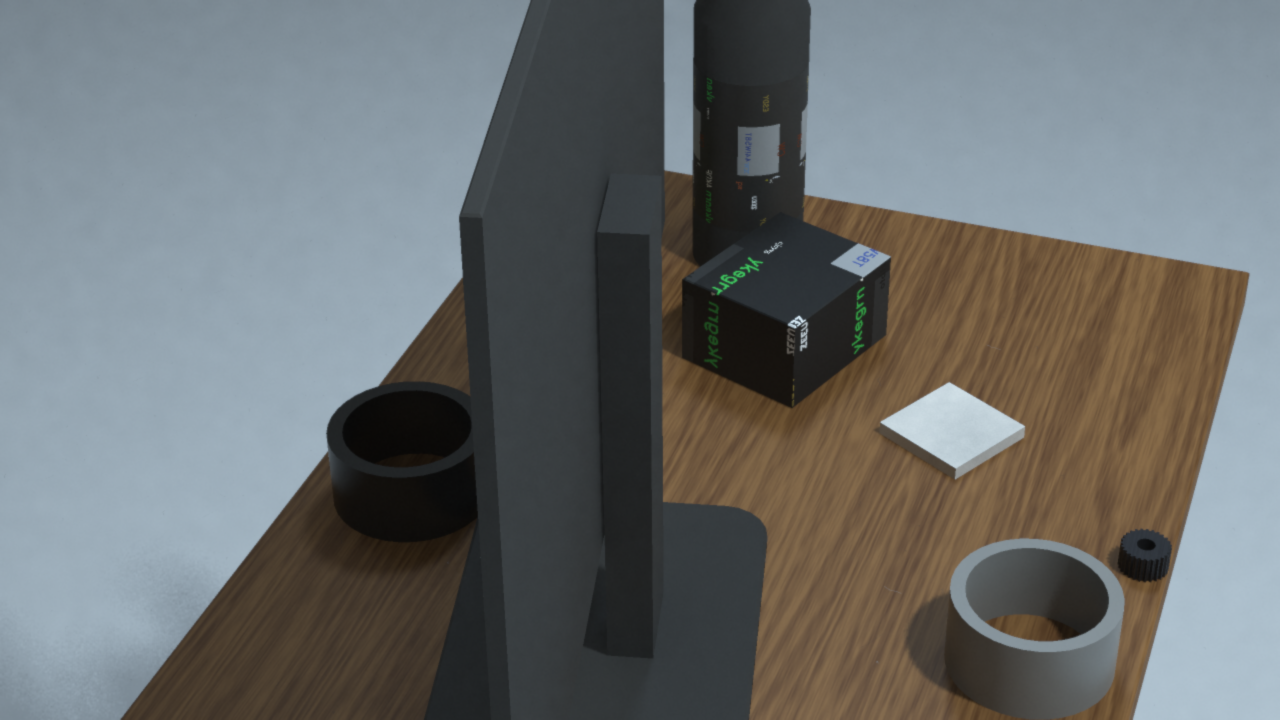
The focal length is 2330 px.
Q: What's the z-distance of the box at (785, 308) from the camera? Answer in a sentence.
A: The camera's distance to the box at (785, 308) comes out to 1.44 m.
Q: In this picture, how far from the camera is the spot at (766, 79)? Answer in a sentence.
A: Relative to the camera, the spot at (766, 79) sits at a depth of 1.49 m.
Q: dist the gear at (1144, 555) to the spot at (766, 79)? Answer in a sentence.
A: In the real scene, the gear at (1144, 555) and the spot at (766, 79) are separated by 0.40 m, point to point.
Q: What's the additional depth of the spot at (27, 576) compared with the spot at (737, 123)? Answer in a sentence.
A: Depth-wise, the spot at (27, 576) exceeds the spot at (737, 123) by 1.20 m.
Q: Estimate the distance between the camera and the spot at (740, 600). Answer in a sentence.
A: Relative to the camera, the spot at (740, 600) sits at a depth of 1.30 m.
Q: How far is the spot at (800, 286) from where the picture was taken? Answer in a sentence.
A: Measured from the camera, the spot at (800, 286) is 1.46 m away.
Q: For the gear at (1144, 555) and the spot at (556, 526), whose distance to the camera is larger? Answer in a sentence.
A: From the camera's viewpoint, the farther of the gear at (1144, 555) and the spot at (556, 526) is the gear at (1144, 555).
